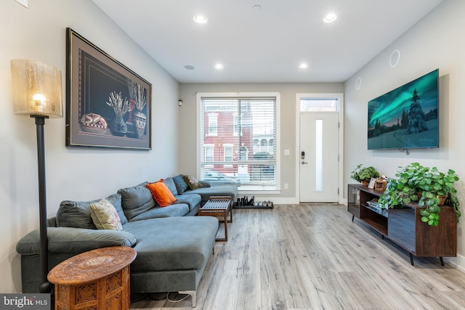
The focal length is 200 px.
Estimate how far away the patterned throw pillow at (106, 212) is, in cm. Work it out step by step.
Edges: (104, 197), (117, 230)
Real size: about 31.2 cm
Size in the image = sqrt((117 - 104)^2 + (230 - 197)^2) = 35 px
Distance = focal length * real size / size in the image = 200 * 31.2 / 35 = 178.3 cm
